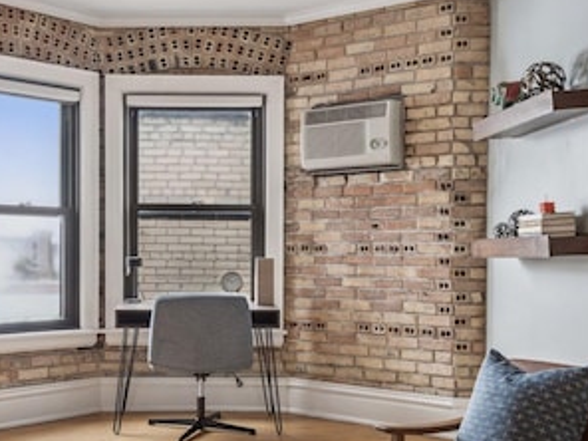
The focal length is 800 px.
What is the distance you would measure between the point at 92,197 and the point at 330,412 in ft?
7.04

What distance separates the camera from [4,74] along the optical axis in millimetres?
4934

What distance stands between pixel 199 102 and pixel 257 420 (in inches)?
85.9

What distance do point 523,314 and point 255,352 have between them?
6.06 ft

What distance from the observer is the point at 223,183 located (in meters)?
5.56

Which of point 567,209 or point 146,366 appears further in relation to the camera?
point 146,366

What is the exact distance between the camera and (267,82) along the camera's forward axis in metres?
5.49

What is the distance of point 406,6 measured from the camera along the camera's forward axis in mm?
5113

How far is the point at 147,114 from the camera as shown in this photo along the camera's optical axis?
18.1ft

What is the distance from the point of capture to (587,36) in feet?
12.6

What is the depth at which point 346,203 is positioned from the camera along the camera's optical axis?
528cm

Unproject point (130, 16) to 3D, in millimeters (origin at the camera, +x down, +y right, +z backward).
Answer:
(-1371, -1114, -5411)

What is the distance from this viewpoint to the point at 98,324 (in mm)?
5273

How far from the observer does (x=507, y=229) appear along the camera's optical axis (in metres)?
4.14

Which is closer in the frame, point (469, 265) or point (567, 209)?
point (567, 209)

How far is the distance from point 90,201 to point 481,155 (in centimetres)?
252

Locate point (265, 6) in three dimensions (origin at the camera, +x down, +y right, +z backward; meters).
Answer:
(-1.39, -0.20, -5.31)

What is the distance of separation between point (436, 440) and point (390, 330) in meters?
0.72

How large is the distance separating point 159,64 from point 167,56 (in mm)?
76

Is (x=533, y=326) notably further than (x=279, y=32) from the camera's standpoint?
No

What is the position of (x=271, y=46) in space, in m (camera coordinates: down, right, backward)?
(-1.18, -0.17, -5.52)
